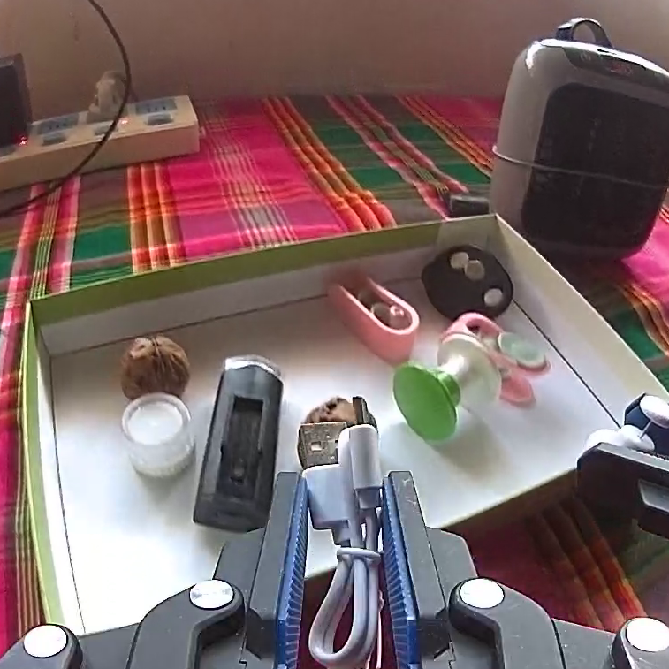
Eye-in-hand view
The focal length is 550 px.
I'm curious how wide the pink clip @ (378, 317) is. (in inches) A rough figure will do. Spell it out. one inch
Straight-line distance, the pink clip @ (378, 317) to the power strip @ (157, 130), in inches? A rough figure will do. Spell it out. nine inches
